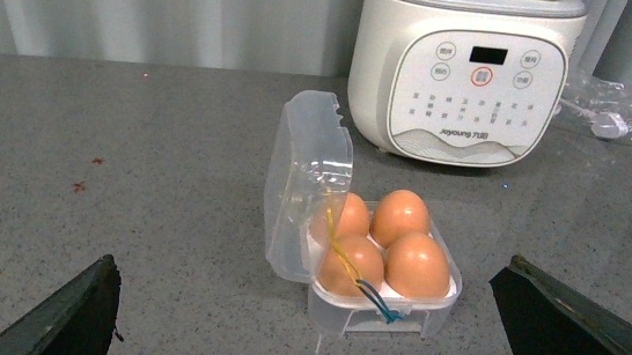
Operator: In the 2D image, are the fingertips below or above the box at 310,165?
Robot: In the 2D image, the fingertips are below the box at 310,165.
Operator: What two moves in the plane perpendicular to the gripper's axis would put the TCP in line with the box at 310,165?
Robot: The gripper should go 0.6 inches right and 1.9 inches down.
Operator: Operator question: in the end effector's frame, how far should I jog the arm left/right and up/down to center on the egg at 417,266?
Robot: It's 3.3 inches right and 4.7 inches down.
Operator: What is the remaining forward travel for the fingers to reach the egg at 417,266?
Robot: Estimated 5.5 inches.
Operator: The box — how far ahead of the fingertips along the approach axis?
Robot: About 5.3 inches, forward only.
